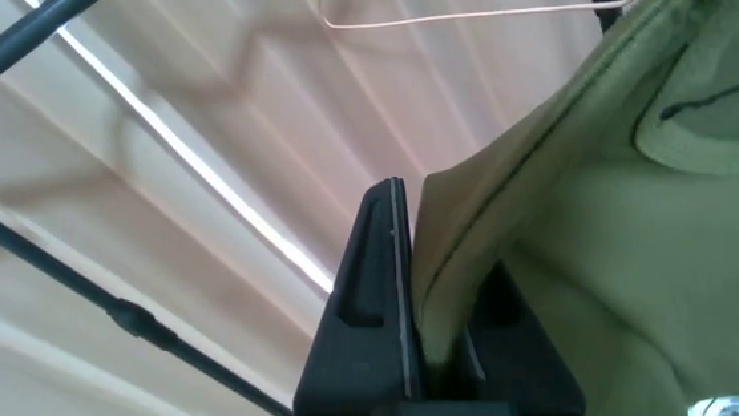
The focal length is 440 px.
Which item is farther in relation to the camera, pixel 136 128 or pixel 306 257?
pixel 306 257

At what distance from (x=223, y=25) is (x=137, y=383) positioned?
641 millimetres

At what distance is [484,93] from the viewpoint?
2.484 feet

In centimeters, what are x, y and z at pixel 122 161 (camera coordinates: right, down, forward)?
(-35.4, -6.7, 62.9)

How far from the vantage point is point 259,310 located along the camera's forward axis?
857 millimetres

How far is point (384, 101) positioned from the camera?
71.1 centimetres

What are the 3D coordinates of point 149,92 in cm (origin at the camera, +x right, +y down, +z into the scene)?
(-27.4, -14.4, 54.7)

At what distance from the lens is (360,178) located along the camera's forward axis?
2.511 feet

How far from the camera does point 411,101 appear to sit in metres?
0.728

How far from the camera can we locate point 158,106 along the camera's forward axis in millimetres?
561

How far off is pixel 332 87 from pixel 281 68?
0.083 metres

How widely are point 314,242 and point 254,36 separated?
13.16 inches

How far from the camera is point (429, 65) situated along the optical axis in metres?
0.704

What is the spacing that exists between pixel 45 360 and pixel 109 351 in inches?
3.85

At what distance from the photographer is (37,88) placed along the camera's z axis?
54.8cm

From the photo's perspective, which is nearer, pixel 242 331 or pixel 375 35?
pixel 375 35

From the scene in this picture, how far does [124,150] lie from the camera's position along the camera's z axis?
61.3cm

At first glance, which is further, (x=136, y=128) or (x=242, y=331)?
(x=242, y=331)

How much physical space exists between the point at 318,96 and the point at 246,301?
421mm

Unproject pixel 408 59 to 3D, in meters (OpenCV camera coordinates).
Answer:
(0.062, -0.235, 0.685)

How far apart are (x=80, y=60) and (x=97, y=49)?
0.089 feet
